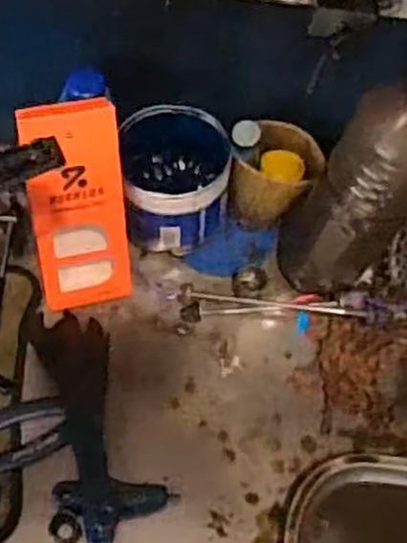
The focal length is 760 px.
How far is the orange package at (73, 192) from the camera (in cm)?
63.5
